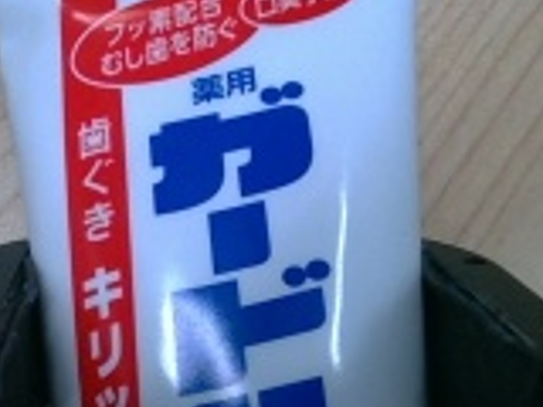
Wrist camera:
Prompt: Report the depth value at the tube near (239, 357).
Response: 3.2 inches

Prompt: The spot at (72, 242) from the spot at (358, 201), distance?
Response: 1.4 inches

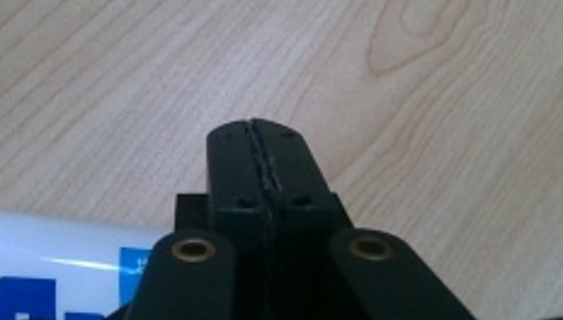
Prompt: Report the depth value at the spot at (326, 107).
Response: 6.0 inches

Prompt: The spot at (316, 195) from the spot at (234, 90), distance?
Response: 2.9 inches

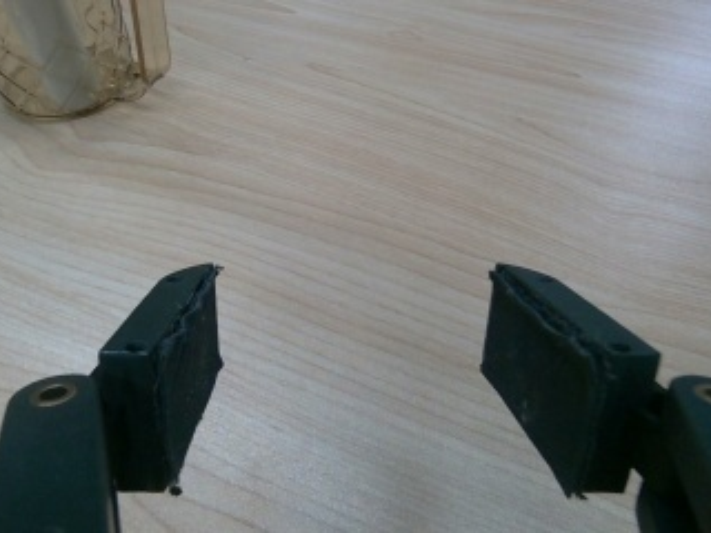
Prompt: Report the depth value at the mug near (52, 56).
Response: 8.0 inches

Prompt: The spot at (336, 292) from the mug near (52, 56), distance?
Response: 6.6 inches

